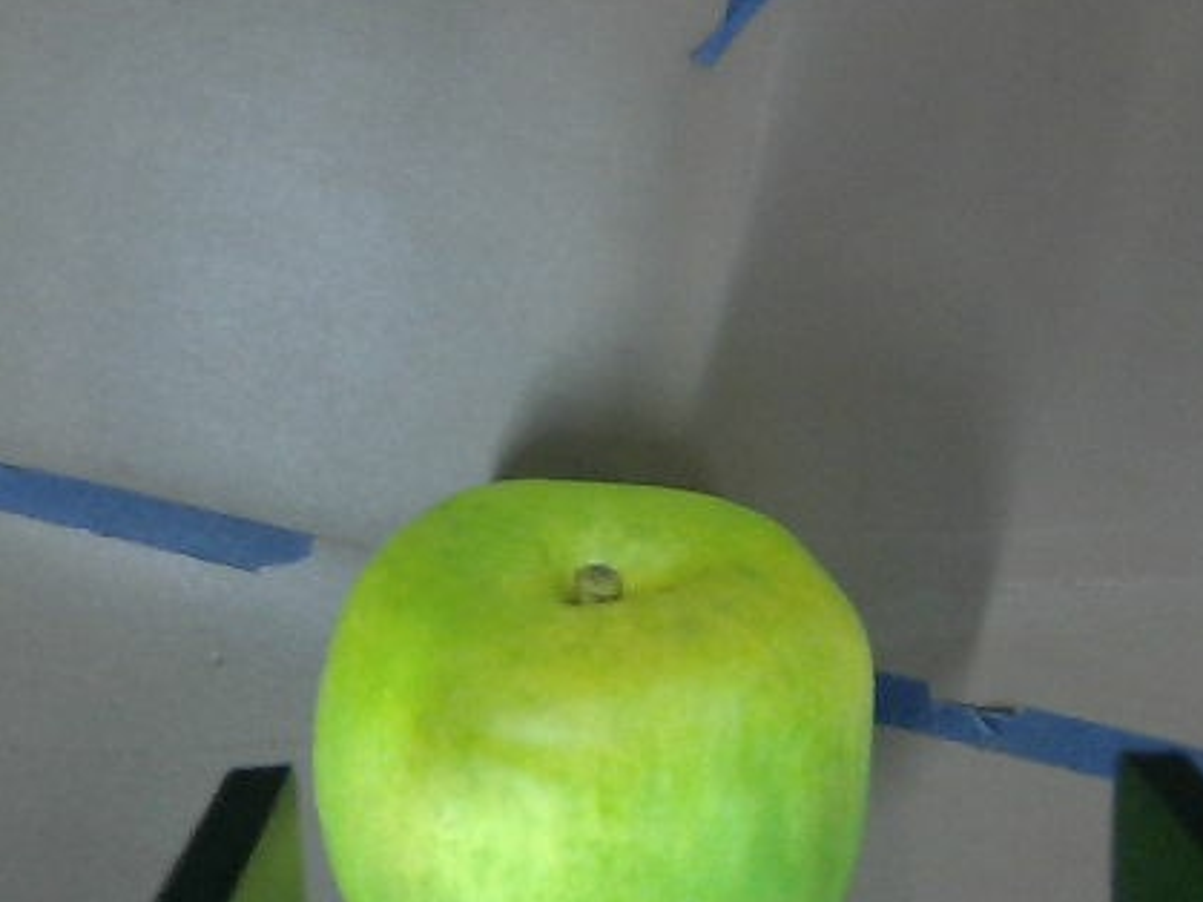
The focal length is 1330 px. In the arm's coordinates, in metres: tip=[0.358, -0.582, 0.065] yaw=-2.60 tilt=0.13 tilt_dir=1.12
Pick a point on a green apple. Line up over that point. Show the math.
Green apple: pixel (595, 739)
Where the gripper would land: (700, 779)
Offset right in the image ≈ -0.012 m
Offset up in the image ≈ 0.005 m
Image right, in the arm's axes = (cos(yaw), sin(yaw)) = (cos(-2.60), sin(-2.60)) = (-0.857, -0.516)
Image up, in the arm's axes = (-sin(yaw), cos(yaw)) = (0.516, -0.857)
Move = offset right * image right + offset up * image up = -0.012 * (-0.857, -0.516) + 0.005 * (0.516, -0.857) = (0.013, 0.002) m
Goal = tip + move = (0.358, -0.582) + (0.013, 0.002) = (0.371, -0.580) m
Distance to move = sqrt(0.013^2 + 0.002^2) = 0.013 m
Lined up already (within 0.02 m)? 0.013 < 0.02, so yes
